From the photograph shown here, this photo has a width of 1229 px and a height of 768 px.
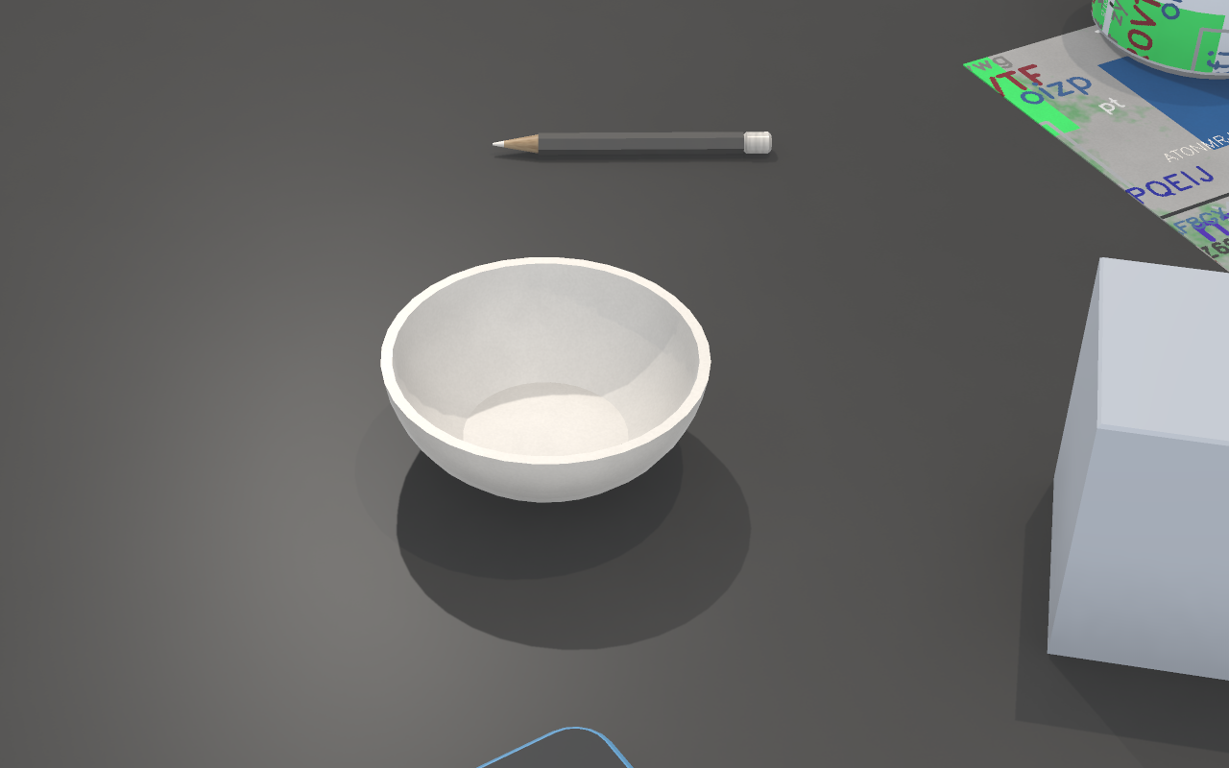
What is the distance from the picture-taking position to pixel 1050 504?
57.0 cm

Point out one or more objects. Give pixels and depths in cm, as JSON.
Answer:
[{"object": "pencil", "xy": [642, 143], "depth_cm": 69.1}]

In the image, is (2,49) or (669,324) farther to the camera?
(2,49)

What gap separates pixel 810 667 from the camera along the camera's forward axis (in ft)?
1.72

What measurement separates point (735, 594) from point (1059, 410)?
12.0 centimetres

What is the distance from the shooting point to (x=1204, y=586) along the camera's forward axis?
504 millimetres

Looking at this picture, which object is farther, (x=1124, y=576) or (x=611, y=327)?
(x=611, y=327)

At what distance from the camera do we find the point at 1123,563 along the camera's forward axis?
1.654 feet

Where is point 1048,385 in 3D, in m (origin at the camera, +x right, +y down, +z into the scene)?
(0.124, 0.000, 0.609)

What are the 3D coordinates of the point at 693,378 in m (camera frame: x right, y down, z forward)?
(0.021, -0.001, 0.567)

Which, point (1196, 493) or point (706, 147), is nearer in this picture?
point (1196, 493)

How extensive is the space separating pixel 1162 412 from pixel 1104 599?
5.4cm

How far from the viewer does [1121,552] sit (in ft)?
1.65

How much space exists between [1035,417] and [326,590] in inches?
8.03

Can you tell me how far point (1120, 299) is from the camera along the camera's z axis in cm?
51.6

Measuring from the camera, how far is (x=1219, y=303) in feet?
1.69

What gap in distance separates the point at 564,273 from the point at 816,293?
87 millimetres

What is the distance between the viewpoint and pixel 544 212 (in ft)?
2.19
